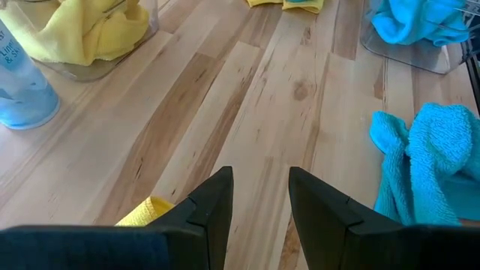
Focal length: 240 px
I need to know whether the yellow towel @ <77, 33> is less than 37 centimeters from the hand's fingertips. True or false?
True

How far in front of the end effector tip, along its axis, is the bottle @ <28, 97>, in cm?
12.9 centimeters

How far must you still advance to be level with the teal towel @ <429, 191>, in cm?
8.2 centimeters

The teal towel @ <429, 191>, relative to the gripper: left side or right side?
Right

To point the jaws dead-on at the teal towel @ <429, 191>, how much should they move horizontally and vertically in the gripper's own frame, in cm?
15.0 centimeters to the right; 5.9 centimeters down

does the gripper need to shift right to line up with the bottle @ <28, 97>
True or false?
False

